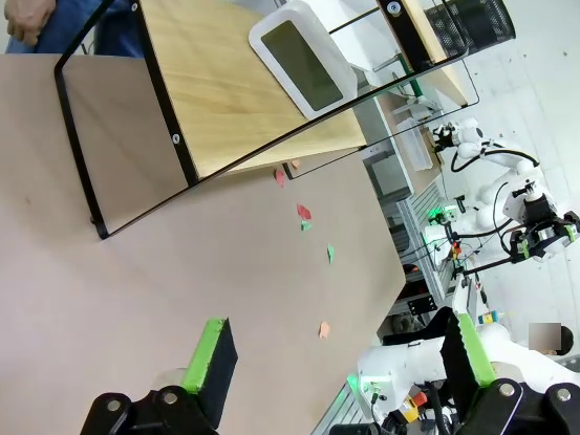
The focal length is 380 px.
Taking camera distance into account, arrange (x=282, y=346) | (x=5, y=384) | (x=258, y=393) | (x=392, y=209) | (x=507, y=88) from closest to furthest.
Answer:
(x=5, y=384)
(x=258, y=393)
(x=282, y=346)
(x=392, y=209)
(x=507, y=88)

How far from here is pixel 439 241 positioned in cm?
198.1

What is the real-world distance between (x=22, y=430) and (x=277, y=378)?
13.86 inches

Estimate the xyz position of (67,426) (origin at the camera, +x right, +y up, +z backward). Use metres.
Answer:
(-0.200, -0.185, -0.263)

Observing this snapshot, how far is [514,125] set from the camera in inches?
120.15

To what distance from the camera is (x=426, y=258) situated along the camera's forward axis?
1.967 meters

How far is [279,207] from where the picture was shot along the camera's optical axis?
0.646 meters

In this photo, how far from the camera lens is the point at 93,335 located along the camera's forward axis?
32.0 centimetres

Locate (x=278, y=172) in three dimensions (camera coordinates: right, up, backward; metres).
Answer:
(-0.021, 0.080, -0.673)

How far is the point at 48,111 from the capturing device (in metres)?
0.341

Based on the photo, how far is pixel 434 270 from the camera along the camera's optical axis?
6.486 feet

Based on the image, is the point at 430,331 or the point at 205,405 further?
the point at 430,331

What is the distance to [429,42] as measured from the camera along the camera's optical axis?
0.183 meters

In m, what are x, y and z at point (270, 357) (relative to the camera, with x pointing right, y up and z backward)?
(-0.029, -0.196, -0.508)

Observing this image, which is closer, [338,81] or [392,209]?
[338,81]

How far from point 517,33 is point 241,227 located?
11.680 feet

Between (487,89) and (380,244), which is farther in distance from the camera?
(487,89)

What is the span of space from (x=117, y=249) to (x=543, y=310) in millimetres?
4108

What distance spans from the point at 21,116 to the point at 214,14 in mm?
229

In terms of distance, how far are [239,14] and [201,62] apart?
130 millimetres

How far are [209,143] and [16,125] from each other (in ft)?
0.707

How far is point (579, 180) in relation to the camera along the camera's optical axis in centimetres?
282.4

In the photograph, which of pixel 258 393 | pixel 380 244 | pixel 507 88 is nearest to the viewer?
pixel 258 393
